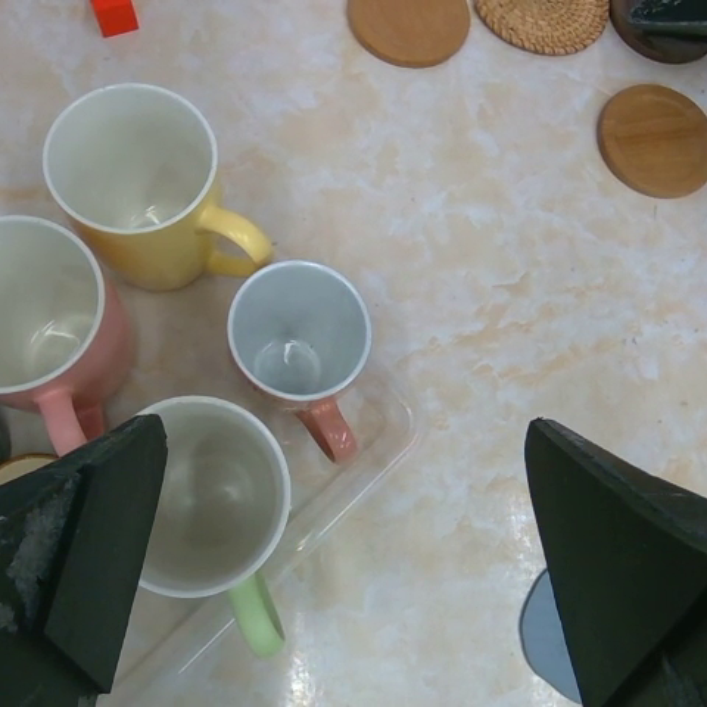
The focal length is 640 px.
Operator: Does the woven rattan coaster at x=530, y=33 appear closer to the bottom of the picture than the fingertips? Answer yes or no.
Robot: No.
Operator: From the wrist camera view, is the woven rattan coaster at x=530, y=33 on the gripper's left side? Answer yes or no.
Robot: No
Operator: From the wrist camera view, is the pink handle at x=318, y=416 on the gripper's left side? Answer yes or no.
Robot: Yes
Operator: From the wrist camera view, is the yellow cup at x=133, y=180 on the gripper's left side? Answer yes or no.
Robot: Yes
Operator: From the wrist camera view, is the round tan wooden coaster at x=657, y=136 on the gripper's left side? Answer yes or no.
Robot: No
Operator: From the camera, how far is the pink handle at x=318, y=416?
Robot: It's 30.9 cm away.
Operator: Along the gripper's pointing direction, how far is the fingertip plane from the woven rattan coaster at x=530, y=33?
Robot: Still 40.1 cm.
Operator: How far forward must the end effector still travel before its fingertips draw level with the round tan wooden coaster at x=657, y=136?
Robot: 33.3 cm more.
